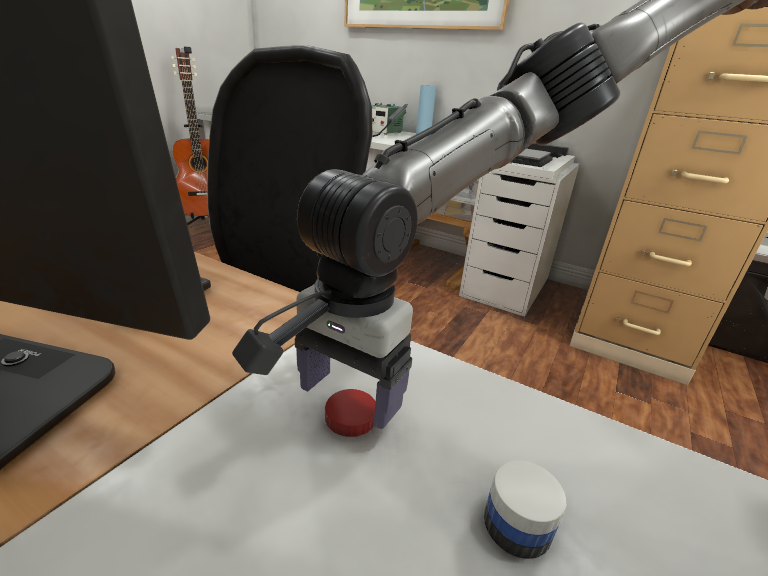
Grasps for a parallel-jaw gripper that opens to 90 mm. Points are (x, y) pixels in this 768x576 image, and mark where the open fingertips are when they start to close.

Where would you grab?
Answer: [[476, 490], [569, 540]]

